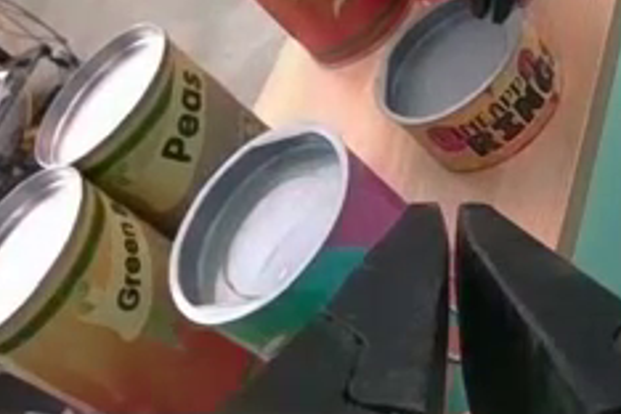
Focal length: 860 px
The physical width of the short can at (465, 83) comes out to 6.5 cm.
